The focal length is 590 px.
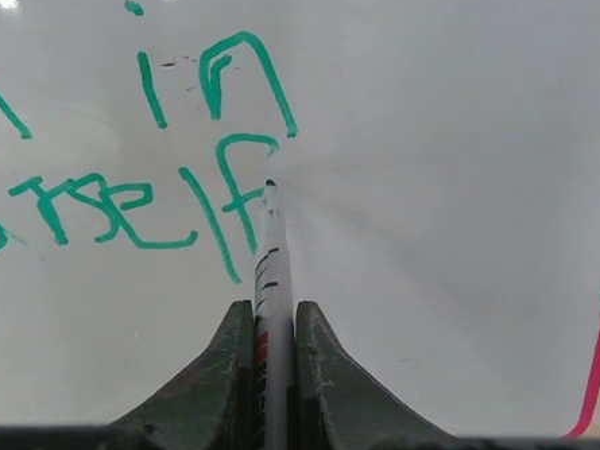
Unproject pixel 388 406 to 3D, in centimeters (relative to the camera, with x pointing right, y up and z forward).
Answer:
(1.2, -2.5, 8.0)

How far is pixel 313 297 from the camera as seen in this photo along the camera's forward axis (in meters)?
0.229

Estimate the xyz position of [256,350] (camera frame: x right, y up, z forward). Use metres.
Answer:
(-0.008, -0.022, 0.102)

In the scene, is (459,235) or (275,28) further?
(459,235)

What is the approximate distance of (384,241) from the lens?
0.214m

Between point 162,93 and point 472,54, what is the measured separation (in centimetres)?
9.4

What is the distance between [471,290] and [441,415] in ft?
0.261

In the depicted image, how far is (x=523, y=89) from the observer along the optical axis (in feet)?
0.595

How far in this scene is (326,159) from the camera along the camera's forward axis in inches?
7.62

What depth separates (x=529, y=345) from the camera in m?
0.247

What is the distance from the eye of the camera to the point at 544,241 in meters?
0.216

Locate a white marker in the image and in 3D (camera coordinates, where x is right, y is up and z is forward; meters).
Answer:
(271, 259), at (-0.008, -0.010, 0.162)

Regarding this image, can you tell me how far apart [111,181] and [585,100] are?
0.512ft

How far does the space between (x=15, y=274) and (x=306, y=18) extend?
144mm

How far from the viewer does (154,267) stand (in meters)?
0.218

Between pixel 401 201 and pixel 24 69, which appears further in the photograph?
pixel 401 201

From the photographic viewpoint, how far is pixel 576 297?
23.2 centimetres

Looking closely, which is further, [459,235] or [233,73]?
[459,235]
